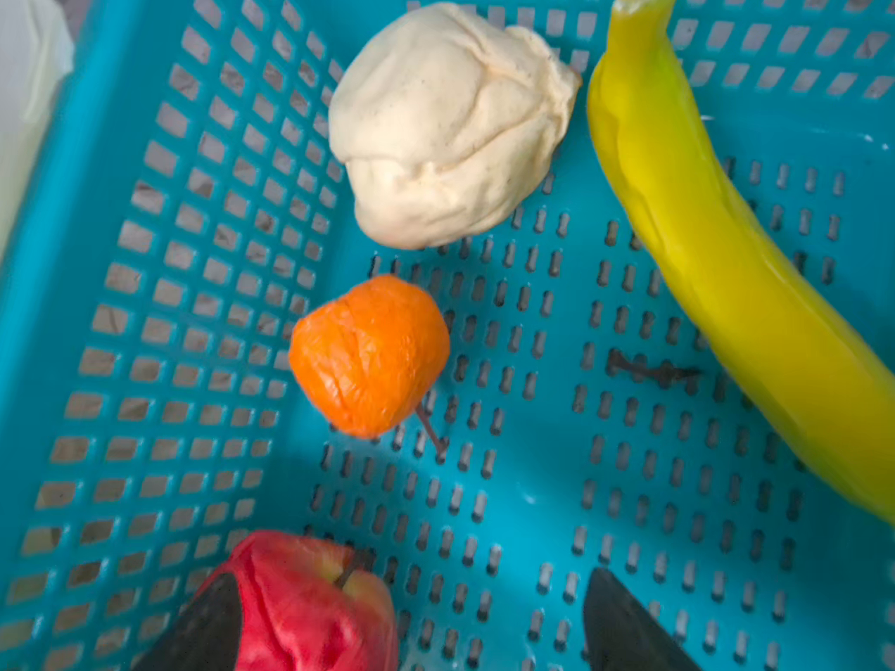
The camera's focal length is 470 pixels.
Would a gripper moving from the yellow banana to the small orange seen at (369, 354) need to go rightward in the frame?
no

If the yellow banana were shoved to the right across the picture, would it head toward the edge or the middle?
the edge

